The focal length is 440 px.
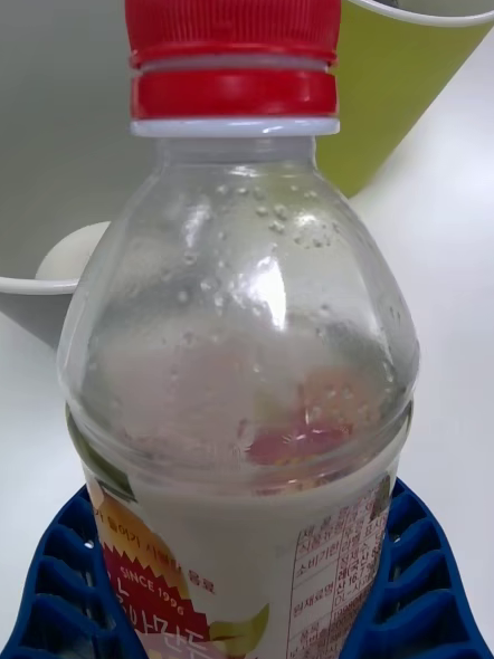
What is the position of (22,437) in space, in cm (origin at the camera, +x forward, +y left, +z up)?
(37.1, 19.0, -9.1)

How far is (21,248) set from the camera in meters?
0.370

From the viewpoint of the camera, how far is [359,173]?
0.447m

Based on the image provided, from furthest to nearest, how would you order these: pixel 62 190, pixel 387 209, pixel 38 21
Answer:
1. pixel 387 209
2. pixel 62 190
3. pixel 38 21

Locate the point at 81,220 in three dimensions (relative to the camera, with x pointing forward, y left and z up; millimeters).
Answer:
(411, 156, 102)

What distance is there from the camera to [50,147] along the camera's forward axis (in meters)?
0.338

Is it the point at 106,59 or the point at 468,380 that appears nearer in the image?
the point at 106,59

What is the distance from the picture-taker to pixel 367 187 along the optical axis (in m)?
0.506

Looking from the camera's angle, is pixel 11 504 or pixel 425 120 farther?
pixel 425 120

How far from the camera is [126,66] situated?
0.296m

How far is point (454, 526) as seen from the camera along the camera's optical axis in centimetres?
39.6

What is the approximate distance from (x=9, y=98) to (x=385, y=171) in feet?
1.293

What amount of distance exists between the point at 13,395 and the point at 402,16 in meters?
0.408

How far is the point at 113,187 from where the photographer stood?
15.30 inches

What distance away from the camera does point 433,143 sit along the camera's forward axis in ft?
1.778

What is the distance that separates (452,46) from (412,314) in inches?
9.57

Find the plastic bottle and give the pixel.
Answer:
(238,417)

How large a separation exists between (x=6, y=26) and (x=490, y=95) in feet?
1.929
